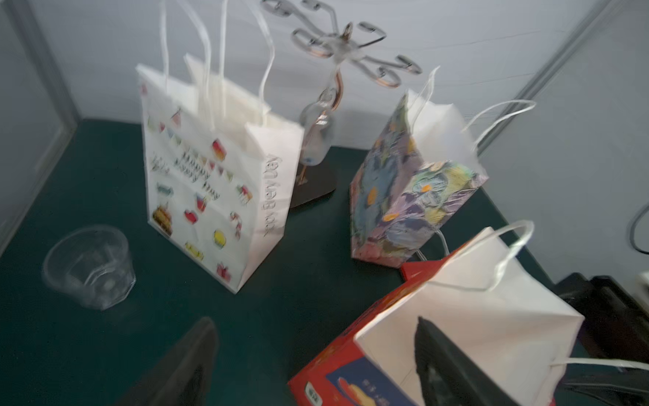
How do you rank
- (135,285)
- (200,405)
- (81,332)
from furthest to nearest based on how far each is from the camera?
(135,285) → (81,332) → (200,405)

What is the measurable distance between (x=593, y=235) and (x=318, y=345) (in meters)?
0.727

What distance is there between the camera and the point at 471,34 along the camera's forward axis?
1.965ft

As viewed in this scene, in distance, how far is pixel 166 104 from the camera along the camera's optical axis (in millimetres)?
273

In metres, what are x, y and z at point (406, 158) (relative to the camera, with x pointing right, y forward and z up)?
(0.125, 0.384, 0.065)

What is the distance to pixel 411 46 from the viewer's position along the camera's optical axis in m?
0.589

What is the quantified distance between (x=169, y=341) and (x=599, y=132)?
100.8 centimetres

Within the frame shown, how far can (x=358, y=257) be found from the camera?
520mm

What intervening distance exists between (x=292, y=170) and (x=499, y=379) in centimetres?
32.9

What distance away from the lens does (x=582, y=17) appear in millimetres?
633

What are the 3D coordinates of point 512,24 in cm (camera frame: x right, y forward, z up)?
(45.5, 60.4, 40.6)

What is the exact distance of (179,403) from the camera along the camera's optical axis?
0.249ft

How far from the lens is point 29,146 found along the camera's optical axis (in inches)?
16.70

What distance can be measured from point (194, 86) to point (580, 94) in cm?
91.9

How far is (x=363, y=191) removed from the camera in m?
0.555

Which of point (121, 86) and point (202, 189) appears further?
point (121, 86)

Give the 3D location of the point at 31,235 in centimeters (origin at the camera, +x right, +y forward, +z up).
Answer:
(-45.7, 36.4, -4.7)

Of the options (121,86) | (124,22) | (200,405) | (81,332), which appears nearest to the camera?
(200,405)

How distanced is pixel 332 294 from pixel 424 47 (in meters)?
0.574

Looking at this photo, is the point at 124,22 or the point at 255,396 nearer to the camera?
the point at 255,396

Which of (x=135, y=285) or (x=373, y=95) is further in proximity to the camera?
(x=373, y=95)

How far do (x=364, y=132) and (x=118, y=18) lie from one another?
61.2 cm

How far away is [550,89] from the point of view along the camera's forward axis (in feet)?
2.383
